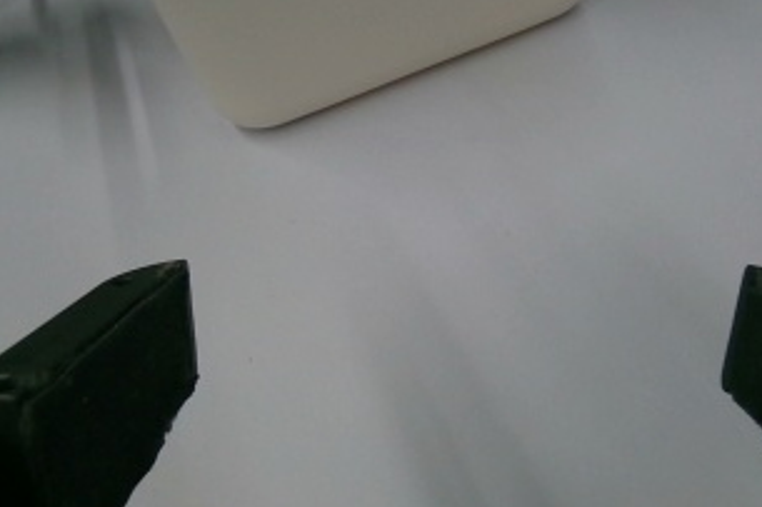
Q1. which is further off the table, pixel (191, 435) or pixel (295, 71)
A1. pixel (295, 71)

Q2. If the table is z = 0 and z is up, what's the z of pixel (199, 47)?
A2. 64mm

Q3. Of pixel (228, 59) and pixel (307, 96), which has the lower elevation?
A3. pixel (307, 96)

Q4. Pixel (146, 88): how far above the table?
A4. 0mm

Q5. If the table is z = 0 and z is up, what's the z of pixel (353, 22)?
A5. 53mm

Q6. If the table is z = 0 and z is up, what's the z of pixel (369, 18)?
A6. 52mm

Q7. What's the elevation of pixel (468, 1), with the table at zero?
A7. 40mm

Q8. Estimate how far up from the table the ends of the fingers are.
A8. 108mm

